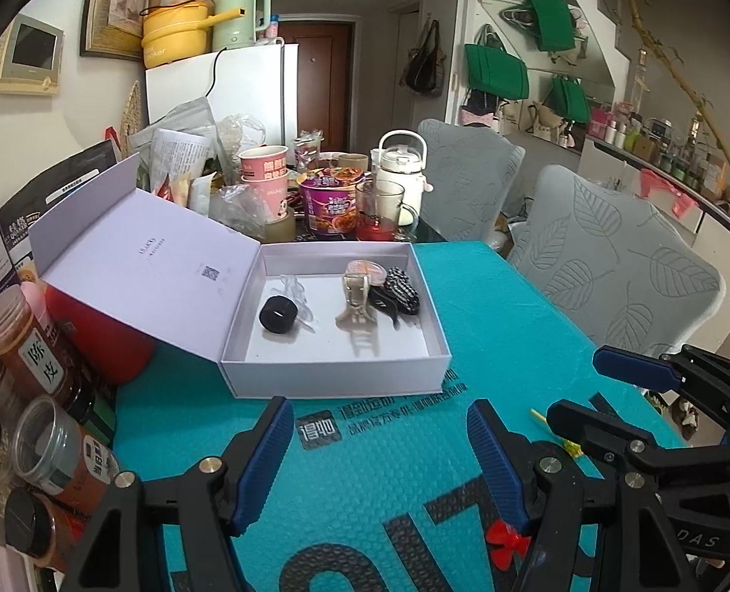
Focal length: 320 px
Operator: So how far away from us is pixel (181, 110) in this picture? [centimetres] Return JSON.
Robot: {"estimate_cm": 46.4}
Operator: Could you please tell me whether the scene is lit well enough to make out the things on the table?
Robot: Yes, well enough lit
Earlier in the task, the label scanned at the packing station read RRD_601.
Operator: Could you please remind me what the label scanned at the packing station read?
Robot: RRD_601
Operator: How far is the open pale lilac cardboard box @ (327, 306) from me, looking through this camera? [centimetres] Return JSON.
Robot: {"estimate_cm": 41.8}
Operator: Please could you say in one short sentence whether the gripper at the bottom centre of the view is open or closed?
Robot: The gripper is open, with its two fingers apart.
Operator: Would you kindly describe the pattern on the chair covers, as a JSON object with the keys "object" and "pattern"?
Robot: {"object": "chair covers", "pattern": "leaves"}
Operator: Measure the open pale lilac cardboard box @ (327, 306) to pixel (223, 171), straight line. [centimetres] Return JSON.
Robot: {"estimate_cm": 47.4}
Operator: How far into the scene is pixel (529, 394), counting from the camera? [centimetres] Return JSON.
Robot: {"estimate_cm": 31.2}
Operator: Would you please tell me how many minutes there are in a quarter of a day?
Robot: 360 minutes
